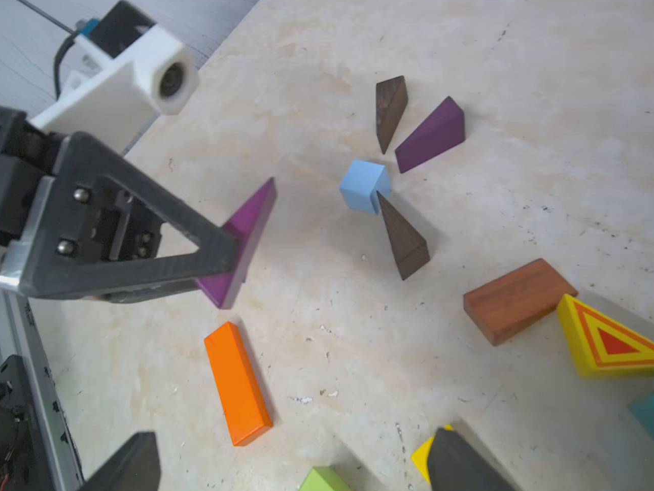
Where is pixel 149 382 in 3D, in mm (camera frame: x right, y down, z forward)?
(-169, 120, 308)

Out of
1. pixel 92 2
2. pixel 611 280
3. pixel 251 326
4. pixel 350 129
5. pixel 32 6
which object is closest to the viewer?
pixel 611 280

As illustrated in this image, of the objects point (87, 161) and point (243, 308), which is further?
point (243, 308)

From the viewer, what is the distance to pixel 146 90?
6.05 inches

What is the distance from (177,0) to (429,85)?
43.9 centimetres

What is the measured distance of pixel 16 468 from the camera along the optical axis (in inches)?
11.77

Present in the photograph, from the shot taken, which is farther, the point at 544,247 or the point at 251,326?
the point at 251,326

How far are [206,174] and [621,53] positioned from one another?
399 millimetres

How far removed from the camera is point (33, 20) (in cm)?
42.4

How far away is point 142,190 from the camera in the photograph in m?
0.132

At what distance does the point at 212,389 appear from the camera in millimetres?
283

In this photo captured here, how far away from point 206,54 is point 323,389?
1.867 ft

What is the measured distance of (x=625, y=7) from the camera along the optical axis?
0.299m

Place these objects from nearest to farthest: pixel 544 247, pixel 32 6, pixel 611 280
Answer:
1. pixel 611 280
2. pixel 544 247
3. pixel 32 6

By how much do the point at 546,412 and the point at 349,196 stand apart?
0.616 feet

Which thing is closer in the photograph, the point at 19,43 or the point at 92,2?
the point at 19,43

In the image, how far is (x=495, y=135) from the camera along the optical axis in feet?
0.955

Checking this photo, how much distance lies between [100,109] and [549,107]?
0.313 m

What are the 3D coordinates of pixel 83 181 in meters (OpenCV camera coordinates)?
(-0.093, -0.023, 0.122)

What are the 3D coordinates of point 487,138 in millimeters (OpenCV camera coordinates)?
(130, -82, 293)

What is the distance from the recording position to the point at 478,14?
0.356m

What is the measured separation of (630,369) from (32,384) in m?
0.507

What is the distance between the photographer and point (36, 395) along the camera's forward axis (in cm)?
33.7
